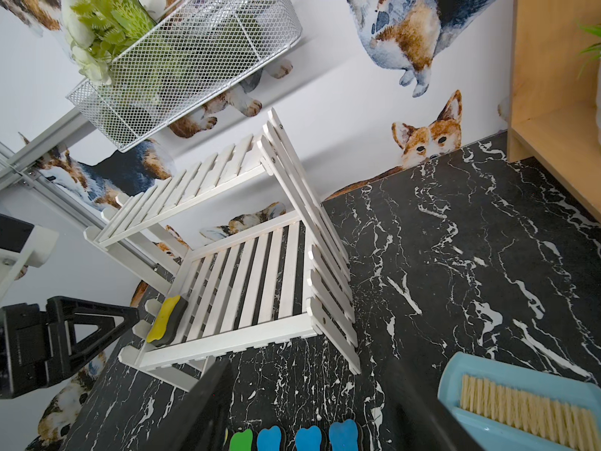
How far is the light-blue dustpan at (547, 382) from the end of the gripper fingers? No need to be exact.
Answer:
Something like 319 mm.
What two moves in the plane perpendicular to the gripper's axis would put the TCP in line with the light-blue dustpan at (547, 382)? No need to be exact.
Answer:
The gripper should go 249 mm to the right and 166 mm down.
